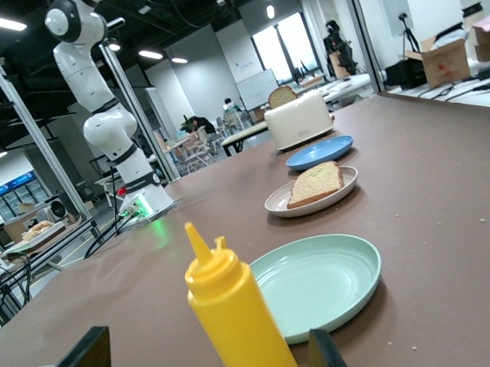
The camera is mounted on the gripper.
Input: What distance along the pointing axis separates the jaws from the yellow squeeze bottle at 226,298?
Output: about 4.9 centimeters
